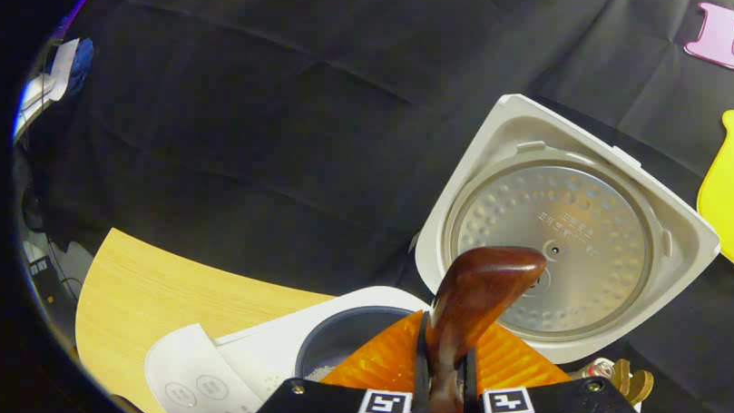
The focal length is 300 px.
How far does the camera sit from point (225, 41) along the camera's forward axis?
0.449 metres

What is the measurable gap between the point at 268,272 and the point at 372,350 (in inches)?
38.69

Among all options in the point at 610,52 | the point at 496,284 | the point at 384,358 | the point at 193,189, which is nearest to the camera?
the point at 496,284

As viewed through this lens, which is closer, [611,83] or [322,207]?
[611,83]

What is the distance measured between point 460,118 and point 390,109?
0.168 meters

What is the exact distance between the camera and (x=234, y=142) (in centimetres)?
62.4

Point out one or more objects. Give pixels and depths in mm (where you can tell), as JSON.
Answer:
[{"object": "white rice cooker", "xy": [259, 351]}, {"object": "glossy brown wooden spoon", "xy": [487, 283], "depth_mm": 72}, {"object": "dark inner pot", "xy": [346, 338]}]

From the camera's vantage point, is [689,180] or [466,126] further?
[466,126]

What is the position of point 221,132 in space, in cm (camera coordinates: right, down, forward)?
(-34.5, -18.1, 59.8)

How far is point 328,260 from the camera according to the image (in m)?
0.967

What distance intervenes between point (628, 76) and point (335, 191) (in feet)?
2.591

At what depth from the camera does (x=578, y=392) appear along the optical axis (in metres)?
0.052

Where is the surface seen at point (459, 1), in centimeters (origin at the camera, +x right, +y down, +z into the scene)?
(15.7, -47.8, 44.0)

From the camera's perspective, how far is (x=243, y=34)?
17.68 inches

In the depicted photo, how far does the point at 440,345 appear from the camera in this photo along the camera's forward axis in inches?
3.61

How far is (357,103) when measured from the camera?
23.92 inches

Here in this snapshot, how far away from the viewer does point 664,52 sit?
302 mm

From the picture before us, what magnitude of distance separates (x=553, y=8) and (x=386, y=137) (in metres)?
0.546
